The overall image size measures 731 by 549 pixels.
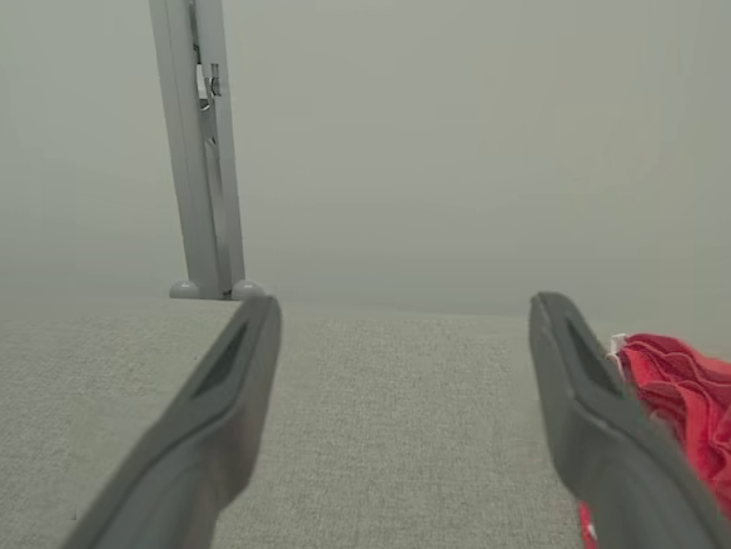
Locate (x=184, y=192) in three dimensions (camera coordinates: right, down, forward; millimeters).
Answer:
(-202, -93, 685)

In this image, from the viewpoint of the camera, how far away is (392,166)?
2.106ft

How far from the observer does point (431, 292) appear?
70.3 cm

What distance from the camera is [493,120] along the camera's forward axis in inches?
23.80

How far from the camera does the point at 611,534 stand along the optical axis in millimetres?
74

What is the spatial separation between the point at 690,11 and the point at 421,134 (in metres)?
0.279

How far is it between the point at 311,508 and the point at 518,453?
10.2cm

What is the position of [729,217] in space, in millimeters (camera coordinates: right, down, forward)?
(376, -58, 612)

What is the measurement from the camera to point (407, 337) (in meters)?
0.407

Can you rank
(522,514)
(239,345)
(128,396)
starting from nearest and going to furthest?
(239,345) → (522,514) → (128,396)

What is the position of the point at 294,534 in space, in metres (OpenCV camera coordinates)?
(-0.029, 0.104, 0.261)

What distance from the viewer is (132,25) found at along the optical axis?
60.7cm

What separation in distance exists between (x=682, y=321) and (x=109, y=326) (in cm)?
58.2

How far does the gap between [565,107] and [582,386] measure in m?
0.561

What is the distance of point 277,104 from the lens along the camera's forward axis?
62.9 cm

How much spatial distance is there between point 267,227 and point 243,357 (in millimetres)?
612

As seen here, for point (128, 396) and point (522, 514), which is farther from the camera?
point (128, 396)

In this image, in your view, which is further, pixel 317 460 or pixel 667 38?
pixel 667 38

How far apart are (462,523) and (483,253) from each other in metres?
0.436

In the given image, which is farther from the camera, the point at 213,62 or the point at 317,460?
the point at 213,62

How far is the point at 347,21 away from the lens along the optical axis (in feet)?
1.908

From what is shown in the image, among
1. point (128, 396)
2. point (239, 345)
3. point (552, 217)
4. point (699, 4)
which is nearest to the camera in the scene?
point (239, 345)

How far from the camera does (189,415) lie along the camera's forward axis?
84mm
